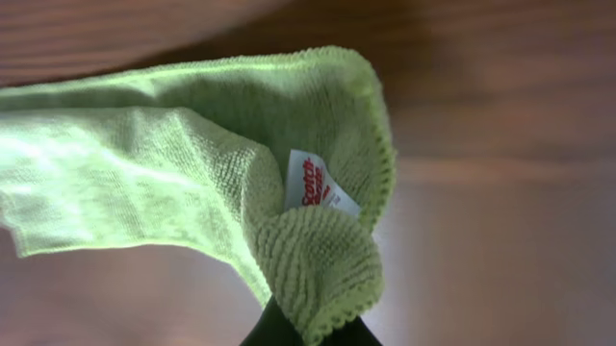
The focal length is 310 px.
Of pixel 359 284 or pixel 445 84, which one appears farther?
pixel 445 84

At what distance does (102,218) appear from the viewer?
0.219m

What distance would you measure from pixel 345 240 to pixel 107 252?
0.248 metres

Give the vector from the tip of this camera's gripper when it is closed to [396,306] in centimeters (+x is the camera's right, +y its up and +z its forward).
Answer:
(6.4, -5.9, 12.2)

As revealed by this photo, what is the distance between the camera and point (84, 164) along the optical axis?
0.639ft

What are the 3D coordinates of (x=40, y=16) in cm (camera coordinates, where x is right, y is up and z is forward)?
(-13.9, 8.2, 16.3)

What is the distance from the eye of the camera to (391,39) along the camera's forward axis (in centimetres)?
13.5

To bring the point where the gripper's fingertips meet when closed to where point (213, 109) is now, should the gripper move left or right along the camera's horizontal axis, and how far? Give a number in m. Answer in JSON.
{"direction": "left", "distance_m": 0.049}

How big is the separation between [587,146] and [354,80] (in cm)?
11.0

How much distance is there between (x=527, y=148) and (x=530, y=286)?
9.4 cm

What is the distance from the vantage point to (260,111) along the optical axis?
16.0 centimetres

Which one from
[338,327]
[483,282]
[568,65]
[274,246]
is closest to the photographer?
[338,327]

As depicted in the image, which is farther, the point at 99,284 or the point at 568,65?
the point at 99,284

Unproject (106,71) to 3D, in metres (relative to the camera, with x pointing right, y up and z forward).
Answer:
(-0.110, 0.055, 0.171)

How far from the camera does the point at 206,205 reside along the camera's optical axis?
0.193 meters

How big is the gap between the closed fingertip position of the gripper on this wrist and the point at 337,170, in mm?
56

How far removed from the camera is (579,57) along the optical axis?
0.124 metres

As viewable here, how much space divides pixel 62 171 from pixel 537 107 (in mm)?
272

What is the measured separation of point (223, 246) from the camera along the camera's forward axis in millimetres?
207

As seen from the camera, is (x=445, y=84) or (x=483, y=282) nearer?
(x=445, y=84)

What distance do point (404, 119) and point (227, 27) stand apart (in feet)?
0.312

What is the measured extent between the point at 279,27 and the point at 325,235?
104 millimetres

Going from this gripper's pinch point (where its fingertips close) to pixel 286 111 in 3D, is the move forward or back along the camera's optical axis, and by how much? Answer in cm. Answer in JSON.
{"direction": "forward", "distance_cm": 6.1}

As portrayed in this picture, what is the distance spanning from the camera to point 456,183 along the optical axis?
0.162 meters

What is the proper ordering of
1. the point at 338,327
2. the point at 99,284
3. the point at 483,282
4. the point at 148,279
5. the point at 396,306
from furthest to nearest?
1. the point at 99,284
2. the point at 148,279
3. the point at 396,306
4. the point at 483,282
5. the point at 338,327

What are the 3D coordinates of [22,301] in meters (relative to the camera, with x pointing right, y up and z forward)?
(-0.298, -0.137, 0.327)

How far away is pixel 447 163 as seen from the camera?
0.519 ft
